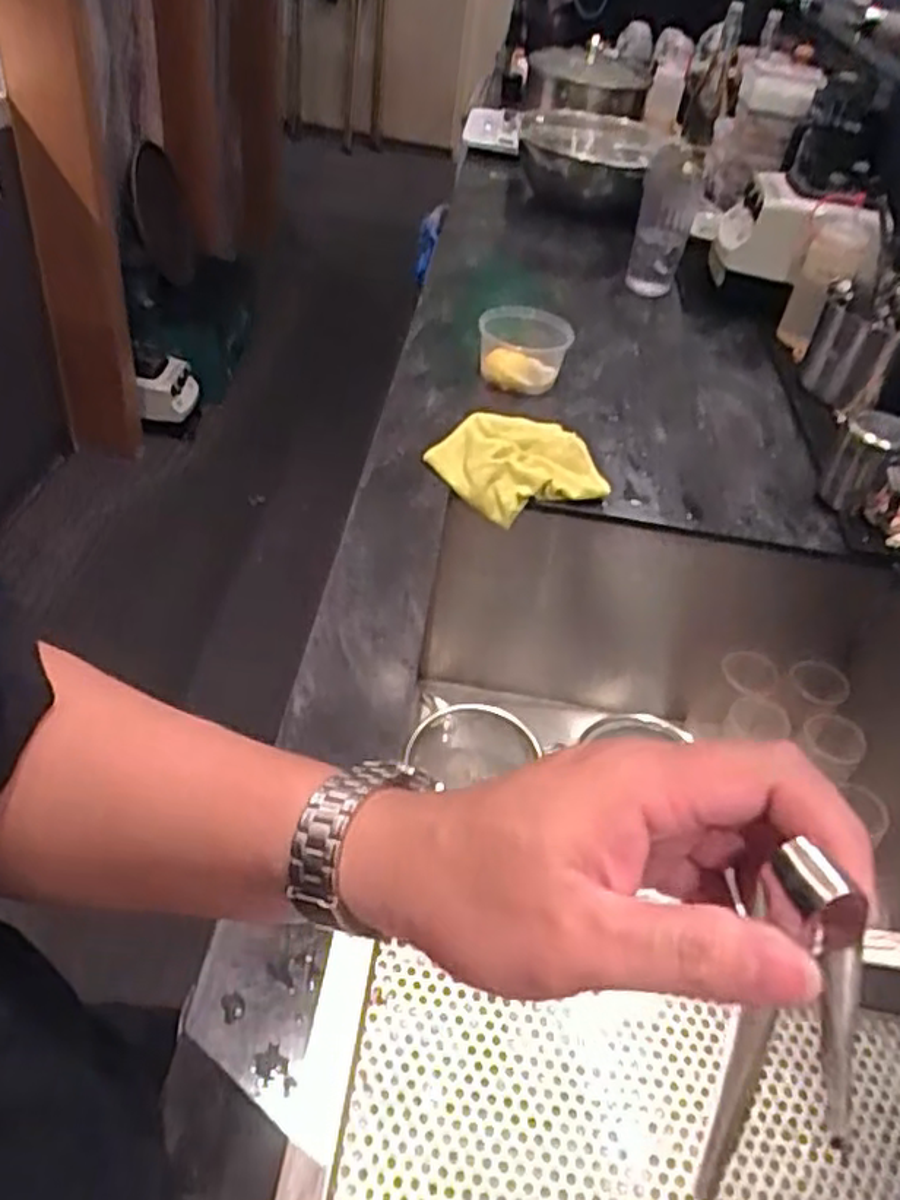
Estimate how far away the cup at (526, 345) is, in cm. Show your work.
Edges: (479, 339), (574, 339)
Actual span ≈ 12.2 cm
Apparent span = 574 - 479 = 95 px
Focal length ≈ 860 px
Depth = focal length · actual span / apparent span = 860 · 12.2 / 95 = 110.4 cm
